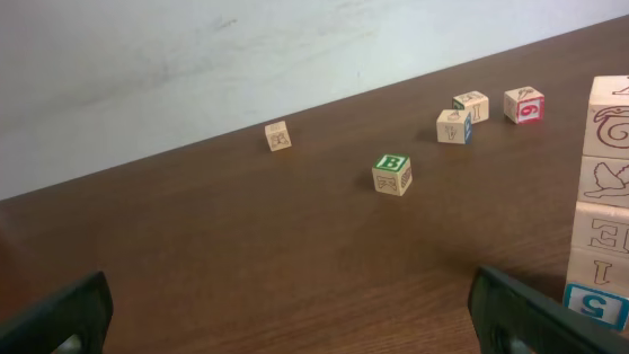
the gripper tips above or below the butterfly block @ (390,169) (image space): Below.
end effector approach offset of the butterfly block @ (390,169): 25.8 centimetres.
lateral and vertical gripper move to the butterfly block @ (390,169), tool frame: 9.9 centimetres right / 10.1 centimetres down.
